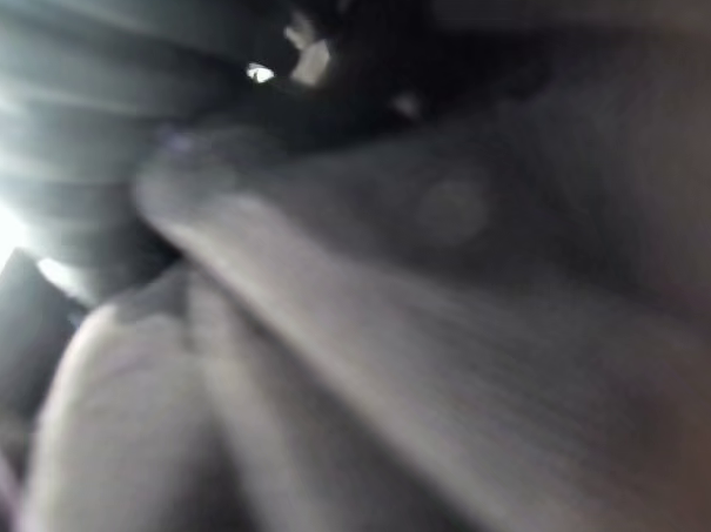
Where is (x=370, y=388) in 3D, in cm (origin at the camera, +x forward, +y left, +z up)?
(4.5, -0.2, -1.5)

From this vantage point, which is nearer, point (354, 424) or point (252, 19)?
point (354, 424)

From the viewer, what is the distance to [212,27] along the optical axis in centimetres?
6.5

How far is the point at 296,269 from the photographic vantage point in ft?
0.179

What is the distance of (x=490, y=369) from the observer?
4.5 cm

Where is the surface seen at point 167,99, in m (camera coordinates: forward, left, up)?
(0.062, 0.031, 0.028)

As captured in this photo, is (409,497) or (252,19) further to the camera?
(252,19)

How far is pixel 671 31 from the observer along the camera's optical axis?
0.194 ft

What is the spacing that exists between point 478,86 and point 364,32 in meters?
0.027

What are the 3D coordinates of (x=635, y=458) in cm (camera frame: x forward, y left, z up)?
(3.8, -2.9, -2.0)

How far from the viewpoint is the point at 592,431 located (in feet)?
0.132

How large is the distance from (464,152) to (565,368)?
0.124ft

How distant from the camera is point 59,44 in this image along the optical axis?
6.5 cm

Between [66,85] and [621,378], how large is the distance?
0.336 ft

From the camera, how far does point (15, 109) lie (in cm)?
6.8

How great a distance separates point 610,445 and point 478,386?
0.014 m

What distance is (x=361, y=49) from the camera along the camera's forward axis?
85mm

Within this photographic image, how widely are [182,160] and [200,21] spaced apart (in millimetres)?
25

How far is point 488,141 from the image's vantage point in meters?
0.065

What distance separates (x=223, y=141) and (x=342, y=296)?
0.037 metres
